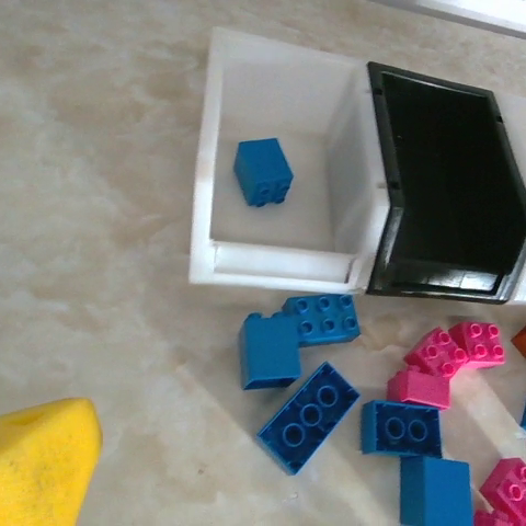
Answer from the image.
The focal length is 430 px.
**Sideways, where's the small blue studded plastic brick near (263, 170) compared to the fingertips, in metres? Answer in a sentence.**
The left/right displacement of the small blue studded plastic brick near (263, 170) relative to the tool tip is 0.038 metres left.

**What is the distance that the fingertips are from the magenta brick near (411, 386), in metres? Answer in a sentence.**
The distance from the fingertips to the magenta brick near (411, 386) is 0.201 metres.

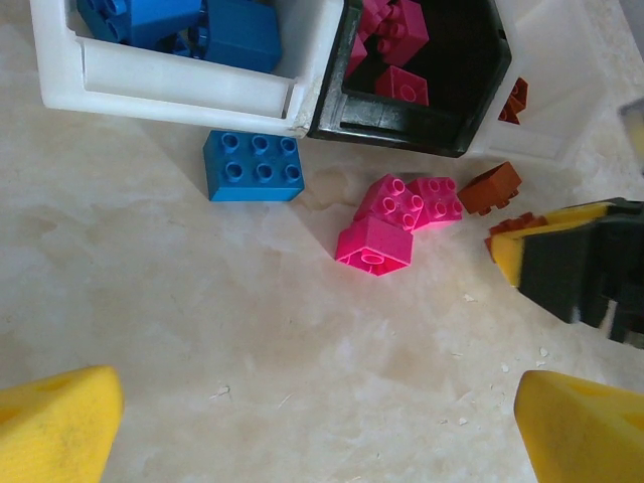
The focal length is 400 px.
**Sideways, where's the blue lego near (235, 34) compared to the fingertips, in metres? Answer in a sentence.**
The left/right displacement of the blue lego near (235, 34) relative to the tool tip is 0.043 metres left.

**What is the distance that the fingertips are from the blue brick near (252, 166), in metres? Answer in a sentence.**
The distance from the fingertips to the blue brick near (252, 166) is 0.136 metres.

